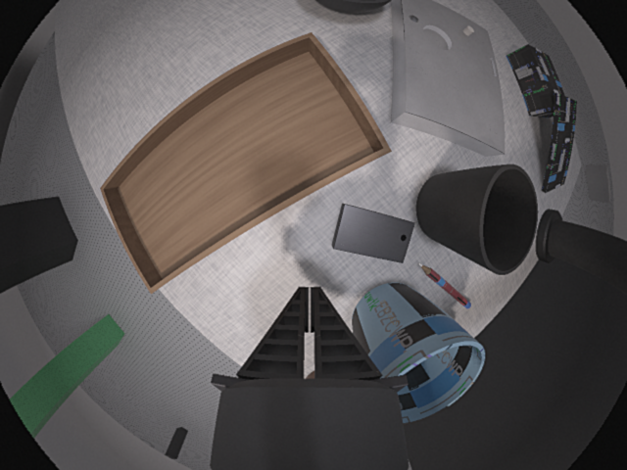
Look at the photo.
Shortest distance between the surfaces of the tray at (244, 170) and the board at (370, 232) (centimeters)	2 centimeters
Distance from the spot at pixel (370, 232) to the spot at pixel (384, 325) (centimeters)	8 centimeters
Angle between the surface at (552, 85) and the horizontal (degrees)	1°
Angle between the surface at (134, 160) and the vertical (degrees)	2°
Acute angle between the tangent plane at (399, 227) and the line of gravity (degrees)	90°
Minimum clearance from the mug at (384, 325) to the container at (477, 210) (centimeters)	5 centimeters
